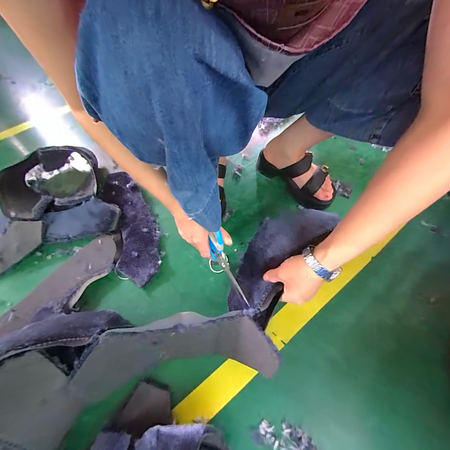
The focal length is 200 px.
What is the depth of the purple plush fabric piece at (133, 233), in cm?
48.0
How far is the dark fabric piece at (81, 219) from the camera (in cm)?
48.8
